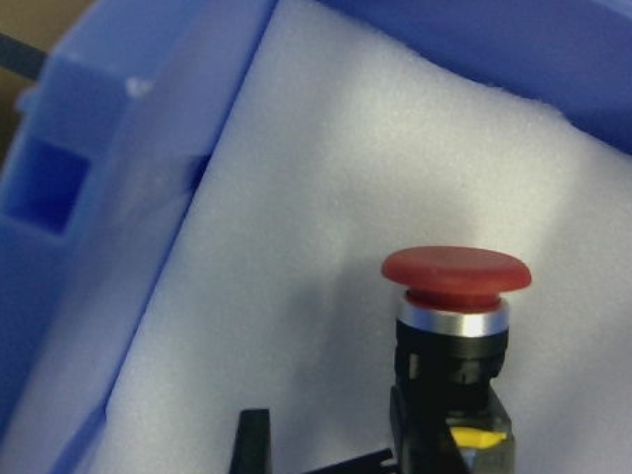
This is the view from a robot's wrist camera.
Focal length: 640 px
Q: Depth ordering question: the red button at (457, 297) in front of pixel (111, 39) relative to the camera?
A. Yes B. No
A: B
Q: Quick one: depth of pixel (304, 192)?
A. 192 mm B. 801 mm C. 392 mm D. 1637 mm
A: A
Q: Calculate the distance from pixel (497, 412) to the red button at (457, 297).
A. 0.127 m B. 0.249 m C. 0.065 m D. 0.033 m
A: D
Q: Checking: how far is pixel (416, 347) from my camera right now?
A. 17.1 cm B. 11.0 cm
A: A
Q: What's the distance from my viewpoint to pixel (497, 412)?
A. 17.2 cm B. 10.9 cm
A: A
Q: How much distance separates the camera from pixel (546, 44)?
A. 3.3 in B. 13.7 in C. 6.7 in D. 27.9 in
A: C
